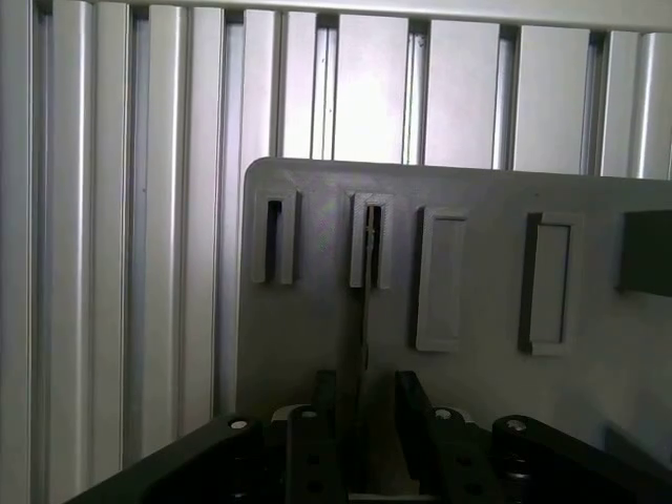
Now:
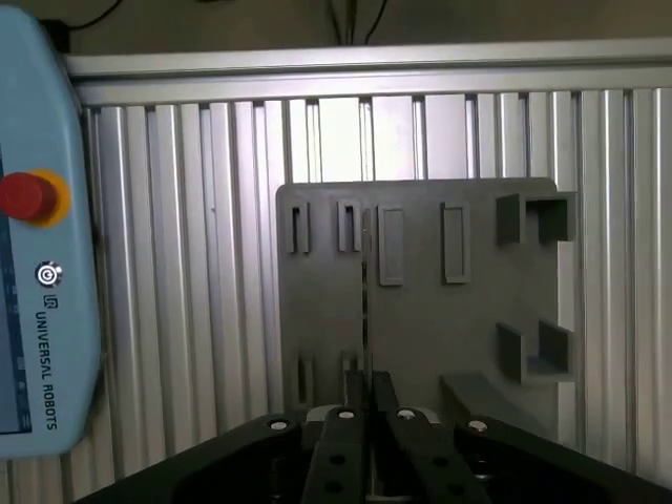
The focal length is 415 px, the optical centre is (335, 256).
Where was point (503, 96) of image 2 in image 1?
[654, 38]
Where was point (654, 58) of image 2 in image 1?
out of view
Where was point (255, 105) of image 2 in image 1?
[229, 18]
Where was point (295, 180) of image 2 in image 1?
[287, 148]
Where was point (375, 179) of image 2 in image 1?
[423, 161]
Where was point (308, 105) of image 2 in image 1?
[320, 26]
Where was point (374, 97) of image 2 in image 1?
[434, 20]
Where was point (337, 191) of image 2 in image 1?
[354, 178]
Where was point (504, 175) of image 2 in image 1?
[640, 176]
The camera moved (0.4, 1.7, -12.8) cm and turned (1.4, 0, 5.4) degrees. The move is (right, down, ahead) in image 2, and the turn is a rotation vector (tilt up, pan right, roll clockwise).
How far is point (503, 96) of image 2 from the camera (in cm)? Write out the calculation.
Same point in image 1: (654, 38)
Lens distortion: small
Corrected for the turn = (654, 38) rotated by (-1.4, 0, -5.4) degrees = (629, 22)
Parallax in x = 629 − 503 = 126 px
Pixels from centre = 629 − 335 = 294 px
Depth = (focal length × move right − pixels from centre × move ahead) ÷ parallax = (415 × 0.4 − 294 × (-12.8)) ÷ 126 = (166 − (-3763.2)) ÷ 126 = 3929.2 ÷ 126 = 31.2 cm
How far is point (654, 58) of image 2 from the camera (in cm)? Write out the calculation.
Same point in image 1: out of view, so can't triangulate
Depth by eye ≈ 31.0 cm
